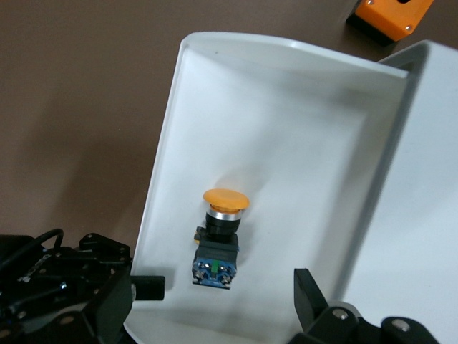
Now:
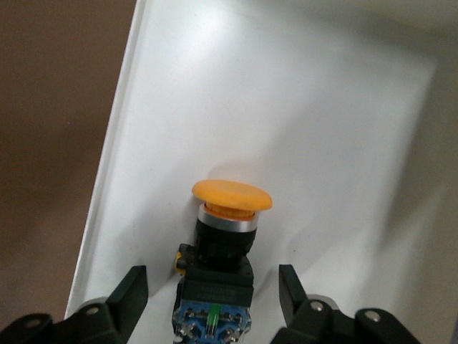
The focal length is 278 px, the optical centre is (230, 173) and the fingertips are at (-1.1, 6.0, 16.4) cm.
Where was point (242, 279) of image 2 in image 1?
[231, 247]
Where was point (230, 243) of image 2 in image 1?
[224, 226]
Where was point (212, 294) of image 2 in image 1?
[214, 254]
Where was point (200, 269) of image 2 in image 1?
[207, 240]
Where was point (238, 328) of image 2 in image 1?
[229, 275]
